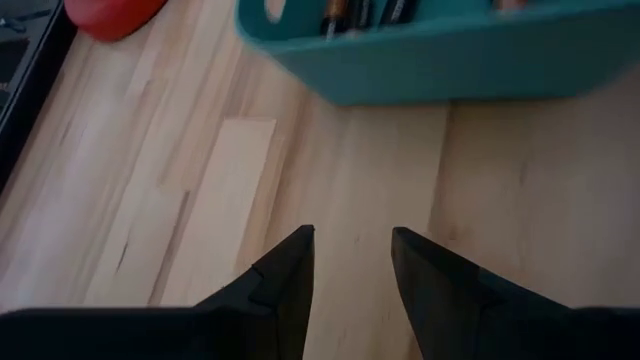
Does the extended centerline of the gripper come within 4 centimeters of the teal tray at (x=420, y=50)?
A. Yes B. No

B

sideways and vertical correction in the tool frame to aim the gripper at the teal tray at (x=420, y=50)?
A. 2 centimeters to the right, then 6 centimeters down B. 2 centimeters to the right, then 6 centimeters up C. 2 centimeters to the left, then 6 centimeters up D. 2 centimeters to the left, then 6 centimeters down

B

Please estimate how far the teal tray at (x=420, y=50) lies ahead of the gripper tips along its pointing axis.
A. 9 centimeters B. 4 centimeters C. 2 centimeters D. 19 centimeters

C

